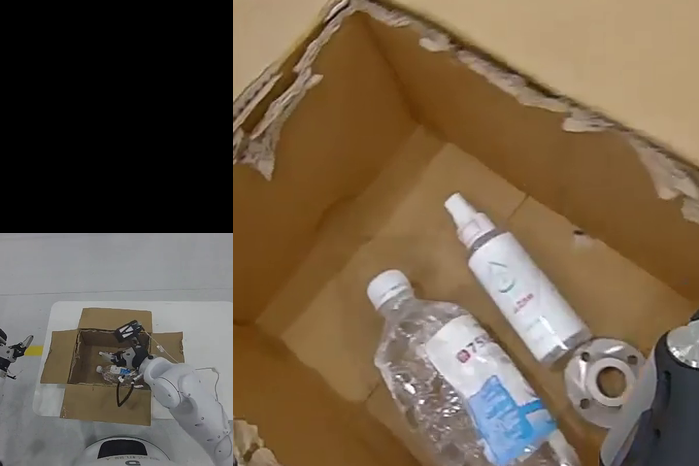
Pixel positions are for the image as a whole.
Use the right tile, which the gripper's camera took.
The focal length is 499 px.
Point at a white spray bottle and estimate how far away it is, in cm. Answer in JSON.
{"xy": [509, 281], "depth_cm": 33.5}
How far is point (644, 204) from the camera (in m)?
0.269
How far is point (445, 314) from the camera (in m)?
0.331
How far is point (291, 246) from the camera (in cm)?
39.3
